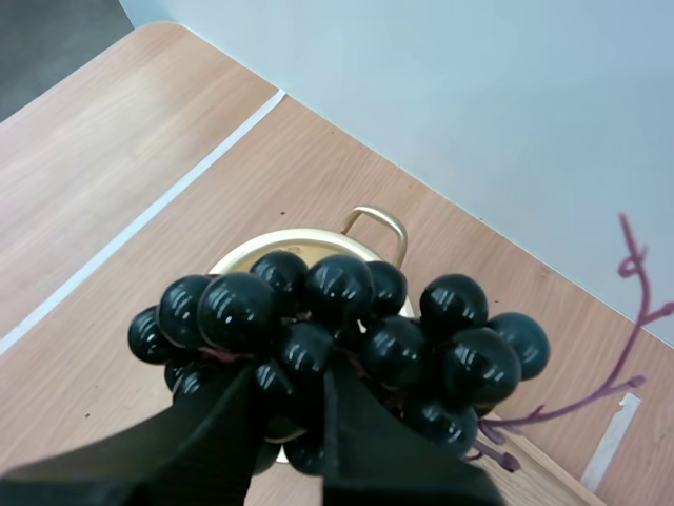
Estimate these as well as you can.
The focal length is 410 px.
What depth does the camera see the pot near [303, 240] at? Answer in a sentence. I'd estimate 319 mm.
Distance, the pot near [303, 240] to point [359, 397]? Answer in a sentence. The distance is about 240 mm.
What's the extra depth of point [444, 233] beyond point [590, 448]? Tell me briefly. Estimated 78 mm.
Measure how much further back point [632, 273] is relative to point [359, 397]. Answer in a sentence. Point [632, 273] is farther by 235 mm.
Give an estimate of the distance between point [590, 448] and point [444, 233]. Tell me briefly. roughly 216 mm
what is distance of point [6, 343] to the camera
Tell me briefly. 361 mm or so.
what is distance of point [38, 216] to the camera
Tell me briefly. 412 mm or so.
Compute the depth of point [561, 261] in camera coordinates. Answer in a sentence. I'd say 368 mm.
